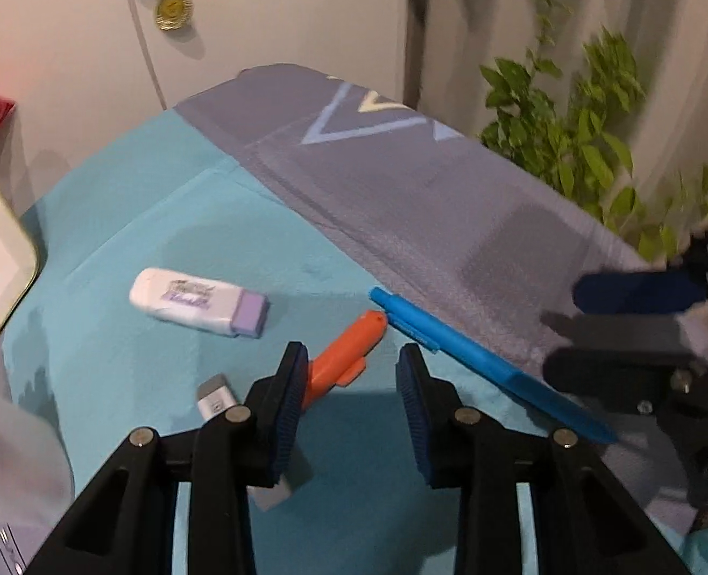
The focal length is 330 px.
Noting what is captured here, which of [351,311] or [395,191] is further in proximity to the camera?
[395,191]

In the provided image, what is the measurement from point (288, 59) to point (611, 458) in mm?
679

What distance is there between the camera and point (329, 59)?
0.539 m

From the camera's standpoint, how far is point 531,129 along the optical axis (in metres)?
0.355

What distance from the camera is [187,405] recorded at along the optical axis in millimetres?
132

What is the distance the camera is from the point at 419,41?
2.028ft

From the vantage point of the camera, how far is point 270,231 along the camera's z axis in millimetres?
186

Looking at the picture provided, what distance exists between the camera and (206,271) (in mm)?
171

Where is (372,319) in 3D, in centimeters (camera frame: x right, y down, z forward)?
(0.8, 1.4, 14.2)

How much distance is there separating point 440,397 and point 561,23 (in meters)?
0.668

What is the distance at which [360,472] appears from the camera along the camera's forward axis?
4.59 inches

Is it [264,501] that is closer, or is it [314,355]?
[264,501]

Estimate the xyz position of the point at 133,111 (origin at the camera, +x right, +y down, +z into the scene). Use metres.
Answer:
(-0.360, -0.278, 0.388)

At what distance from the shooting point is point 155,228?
0.628 feet

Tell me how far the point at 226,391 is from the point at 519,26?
71.1 centimetres

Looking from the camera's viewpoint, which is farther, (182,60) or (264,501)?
(182,60)

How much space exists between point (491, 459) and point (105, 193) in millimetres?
316

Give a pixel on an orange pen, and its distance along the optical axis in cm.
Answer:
(344, 365), 13.3 cm

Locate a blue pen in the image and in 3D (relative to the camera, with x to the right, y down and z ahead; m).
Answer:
(487, 357), at (0.057, 0.031, 0.131)
